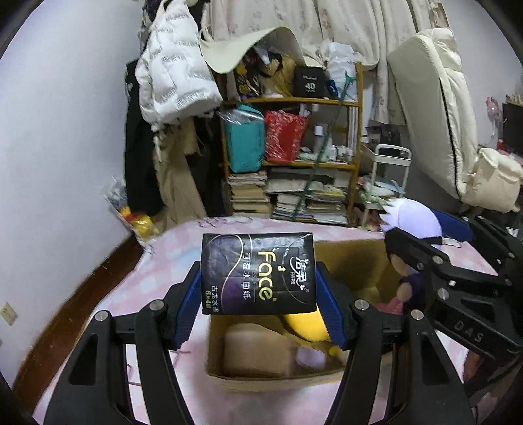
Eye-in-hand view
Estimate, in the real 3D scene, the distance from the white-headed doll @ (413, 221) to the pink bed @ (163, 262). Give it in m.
approximately 0.425 m

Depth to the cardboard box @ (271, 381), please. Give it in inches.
approximately 4.0 in

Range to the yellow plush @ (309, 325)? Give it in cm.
approximately 20.4 cm

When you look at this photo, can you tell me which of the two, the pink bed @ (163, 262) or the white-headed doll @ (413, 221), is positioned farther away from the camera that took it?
the pink bed

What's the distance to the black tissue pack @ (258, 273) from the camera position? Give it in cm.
approximately 10.2 cm

